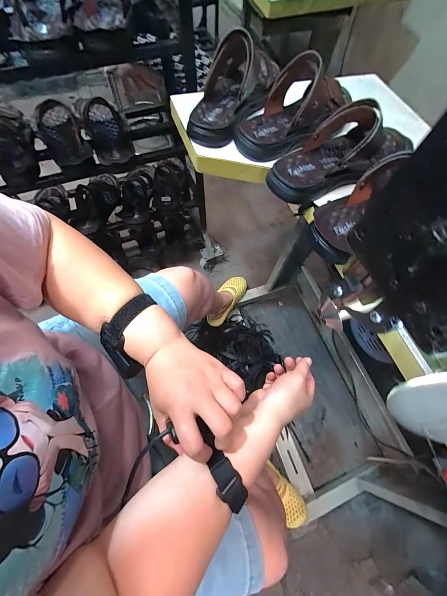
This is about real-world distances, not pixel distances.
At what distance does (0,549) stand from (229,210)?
140.1 centimetres

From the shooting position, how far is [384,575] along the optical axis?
0.769m

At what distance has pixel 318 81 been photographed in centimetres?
41.3

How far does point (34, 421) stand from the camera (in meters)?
0.203

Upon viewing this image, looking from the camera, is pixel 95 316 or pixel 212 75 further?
pixel 212 75

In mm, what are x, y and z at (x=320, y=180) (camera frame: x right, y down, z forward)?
(164, -197, 419)

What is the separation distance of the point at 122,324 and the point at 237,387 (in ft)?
0.498

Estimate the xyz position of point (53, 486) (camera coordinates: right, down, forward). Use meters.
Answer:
(-0.133, 0.147, 0.195)

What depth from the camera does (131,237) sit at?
1.080 meters

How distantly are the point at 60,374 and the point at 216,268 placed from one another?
958mm

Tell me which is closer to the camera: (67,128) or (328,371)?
(67,128)

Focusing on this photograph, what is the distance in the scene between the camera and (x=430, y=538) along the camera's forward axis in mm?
787

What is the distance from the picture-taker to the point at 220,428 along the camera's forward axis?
0.237 m

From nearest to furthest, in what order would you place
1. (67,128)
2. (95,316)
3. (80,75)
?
(95,316), (67,128), (80,75)

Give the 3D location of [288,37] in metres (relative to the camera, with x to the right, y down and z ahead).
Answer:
(0.225, -0.905, 0.863)

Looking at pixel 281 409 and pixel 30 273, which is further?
pixel 281 409

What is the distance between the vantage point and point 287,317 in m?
1.131

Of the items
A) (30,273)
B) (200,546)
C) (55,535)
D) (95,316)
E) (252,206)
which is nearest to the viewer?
(55,535)

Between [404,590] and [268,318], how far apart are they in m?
0.938

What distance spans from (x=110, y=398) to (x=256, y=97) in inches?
25.35

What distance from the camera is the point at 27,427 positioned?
0.645 feet

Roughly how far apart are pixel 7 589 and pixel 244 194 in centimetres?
137.4

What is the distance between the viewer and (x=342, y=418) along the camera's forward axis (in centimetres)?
94.6
